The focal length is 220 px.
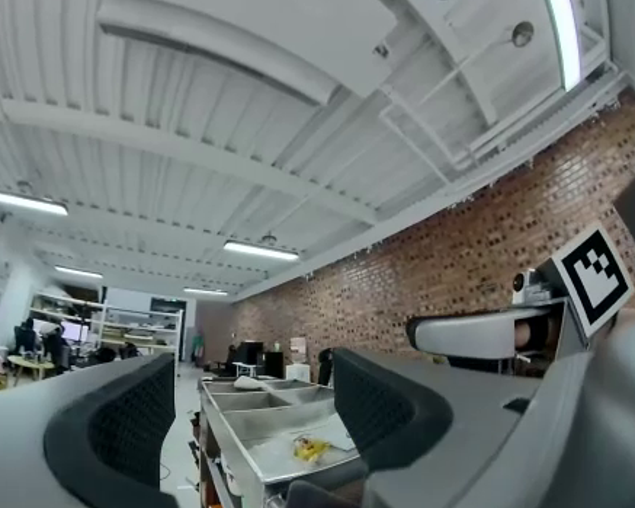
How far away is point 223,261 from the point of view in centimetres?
432.7

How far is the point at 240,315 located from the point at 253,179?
4680 millimetres

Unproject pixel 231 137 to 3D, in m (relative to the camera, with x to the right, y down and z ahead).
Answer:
(-0.723, -1.056, 1.691)

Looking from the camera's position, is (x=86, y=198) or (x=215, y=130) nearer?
(x=215, y=130)

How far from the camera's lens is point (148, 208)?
7.560 ft

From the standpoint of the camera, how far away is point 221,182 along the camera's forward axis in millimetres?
2204

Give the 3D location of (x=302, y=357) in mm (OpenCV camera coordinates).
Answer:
(-191, 1792, 3650)

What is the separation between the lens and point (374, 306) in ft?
9.842

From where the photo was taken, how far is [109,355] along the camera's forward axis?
149.5 cm

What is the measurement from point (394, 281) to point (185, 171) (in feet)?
9.225

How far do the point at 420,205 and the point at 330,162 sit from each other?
130.5 centimetres

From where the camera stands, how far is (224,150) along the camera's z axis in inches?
69.72

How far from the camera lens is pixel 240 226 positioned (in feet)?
10.369

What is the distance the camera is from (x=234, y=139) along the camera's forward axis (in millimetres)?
1714

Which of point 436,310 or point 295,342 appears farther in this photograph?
point 295,342

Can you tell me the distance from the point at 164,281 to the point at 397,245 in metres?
4.947

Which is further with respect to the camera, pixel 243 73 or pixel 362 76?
pixel 362 76

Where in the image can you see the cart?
(272, 435)
